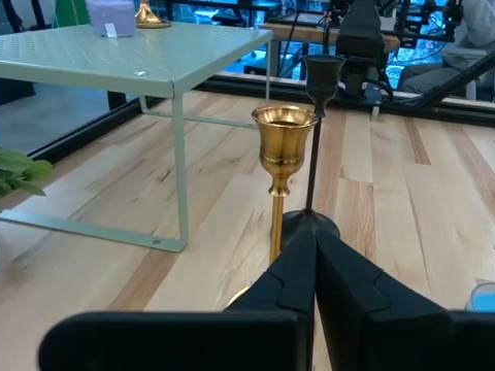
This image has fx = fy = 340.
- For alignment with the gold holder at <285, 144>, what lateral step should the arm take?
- It comes to 10 millimeters left.
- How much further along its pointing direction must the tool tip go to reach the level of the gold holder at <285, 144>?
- Estimated 66 millimeters.
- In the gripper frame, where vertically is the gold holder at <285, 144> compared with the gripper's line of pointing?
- The gold holder at <285, 144> is 20 millimeters up.
